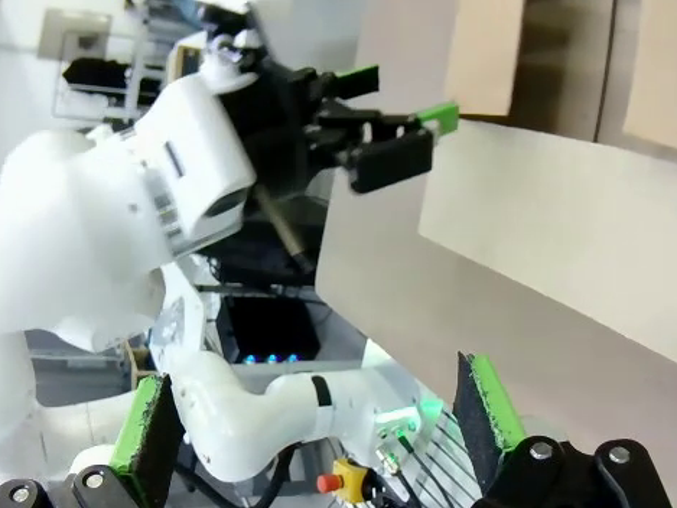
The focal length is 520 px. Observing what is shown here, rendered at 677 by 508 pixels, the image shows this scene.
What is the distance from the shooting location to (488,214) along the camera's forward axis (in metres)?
0.444

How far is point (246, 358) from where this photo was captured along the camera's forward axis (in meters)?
2.479

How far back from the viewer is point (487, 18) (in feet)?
1.440

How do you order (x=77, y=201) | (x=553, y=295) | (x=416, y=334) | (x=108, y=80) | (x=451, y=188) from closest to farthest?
1. (x=77, y=201)
2. (x=553, y=295)
3. (x=451, y=188)
4. (x=416, y=334)
5. (x=108, y=80)

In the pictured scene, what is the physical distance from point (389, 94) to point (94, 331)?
587mm

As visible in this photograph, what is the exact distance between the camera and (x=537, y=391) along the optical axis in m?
0.505

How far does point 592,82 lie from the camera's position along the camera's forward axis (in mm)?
451

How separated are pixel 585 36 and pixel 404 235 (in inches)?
14.11

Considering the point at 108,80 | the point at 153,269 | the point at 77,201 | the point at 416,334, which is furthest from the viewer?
the point at 108,80

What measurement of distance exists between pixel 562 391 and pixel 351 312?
397 mm

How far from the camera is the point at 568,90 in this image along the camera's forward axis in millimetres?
476

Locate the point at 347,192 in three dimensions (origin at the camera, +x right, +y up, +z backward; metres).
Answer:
(0.015, 0.100, -0.849)

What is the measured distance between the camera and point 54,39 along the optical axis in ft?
16.751

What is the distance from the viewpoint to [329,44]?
2.618 m

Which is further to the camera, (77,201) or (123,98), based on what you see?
(123,98)

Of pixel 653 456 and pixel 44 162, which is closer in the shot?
pixel 44 162

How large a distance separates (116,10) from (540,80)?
6.333 metres

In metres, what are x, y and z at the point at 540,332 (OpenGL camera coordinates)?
(0.209, -0.080, -0.511)

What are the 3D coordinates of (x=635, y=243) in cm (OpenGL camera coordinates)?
(20.3, 0.7, -31.8)

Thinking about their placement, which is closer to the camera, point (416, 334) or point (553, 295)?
point (553, 295)

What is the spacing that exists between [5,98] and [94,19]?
4.682ft

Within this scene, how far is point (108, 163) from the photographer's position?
0.873 ft

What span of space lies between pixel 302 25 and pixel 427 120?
2.865m
